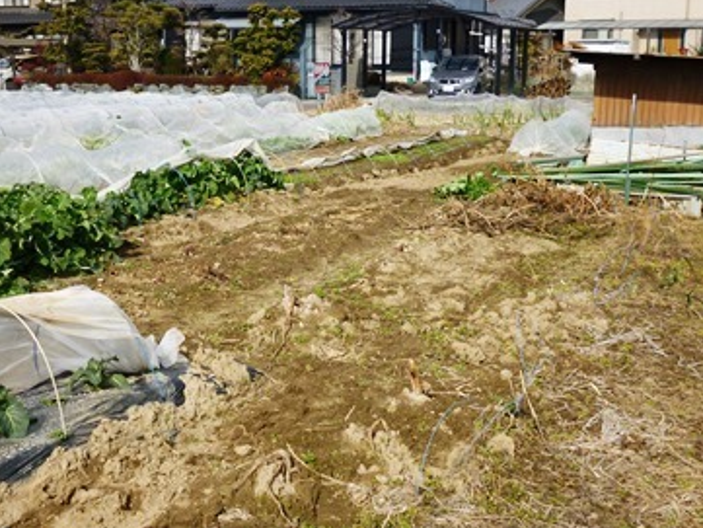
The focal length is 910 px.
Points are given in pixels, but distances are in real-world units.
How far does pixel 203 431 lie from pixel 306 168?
9619mm

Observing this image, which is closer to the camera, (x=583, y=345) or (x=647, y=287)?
(x=583, y=345)

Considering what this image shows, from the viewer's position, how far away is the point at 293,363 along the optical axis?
610 centimetres

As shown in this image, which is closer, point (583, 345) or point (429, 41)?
point (583, 345)

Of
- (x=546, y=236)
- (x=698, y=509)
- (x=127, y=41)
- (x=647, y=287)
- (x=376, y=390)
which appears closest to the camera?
(x=698, y=509)

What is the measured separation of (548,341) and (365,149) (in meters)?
10.1

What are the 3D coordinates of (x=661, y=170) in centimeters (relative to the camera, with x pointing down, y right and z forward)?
(-112, 369, 1124)

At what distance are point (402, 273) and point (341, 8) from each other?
21080 millimetres

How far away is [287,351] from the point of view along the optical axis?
6.30m

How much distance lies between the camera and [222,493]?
440 centimetres

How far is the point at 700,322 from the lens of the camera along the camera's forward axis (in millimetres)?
7056

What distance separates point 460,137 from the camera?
19.1 metres

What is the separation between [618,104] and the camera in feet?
40.7

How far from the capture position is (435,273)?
8298 millimetres

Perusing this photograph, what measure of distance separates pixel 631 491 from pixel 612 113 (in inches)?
344

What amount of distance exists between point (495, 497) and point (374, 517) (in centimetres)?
62

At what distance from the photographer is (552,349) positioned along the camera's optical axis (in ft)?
20.9

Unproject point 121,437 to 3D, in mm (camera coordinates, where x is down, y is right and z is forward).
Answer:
(918, -1214, 4745)

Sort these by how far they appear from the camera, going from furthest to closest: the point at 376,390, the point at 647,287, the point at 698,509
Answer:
the point at 647,287, the point at 376,390, the point at 698,509

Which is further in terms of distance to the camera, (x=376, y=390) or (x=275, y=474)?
(x=376, y=390)

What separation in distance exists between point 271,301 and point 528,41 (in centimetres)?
3176

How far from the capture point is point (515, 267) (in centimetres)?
862

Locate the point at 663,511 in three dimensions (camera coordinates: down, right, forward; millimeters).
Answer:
(1148, 1440, 4398)
